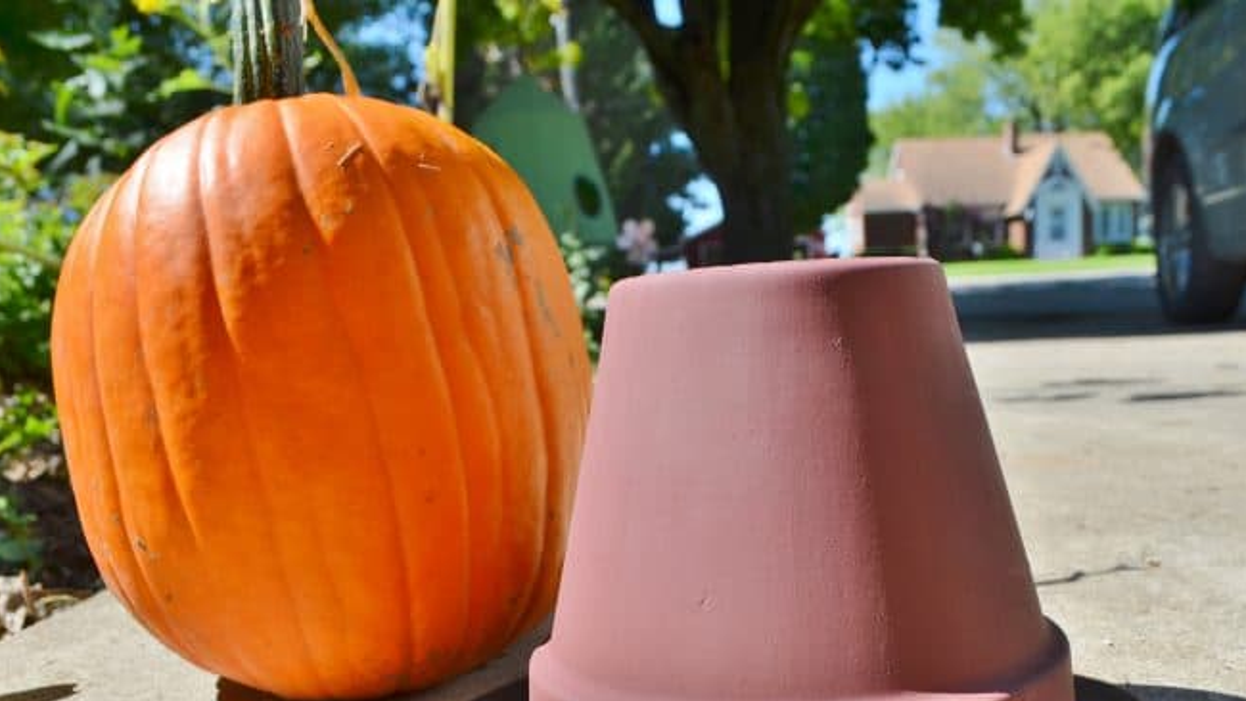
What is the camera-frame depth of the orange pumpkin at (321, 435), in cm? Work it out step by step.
Edges: (314, 93), (314, 700)
Physical span across the line of sight ≈ 21.8 cm
Span in the image = 700 - 93 = 607 px
Focal length ≈ 1460 px
Depth = focal length * physical span / span in the image = 1460 * 21.8 / 607 = 52.4 cm
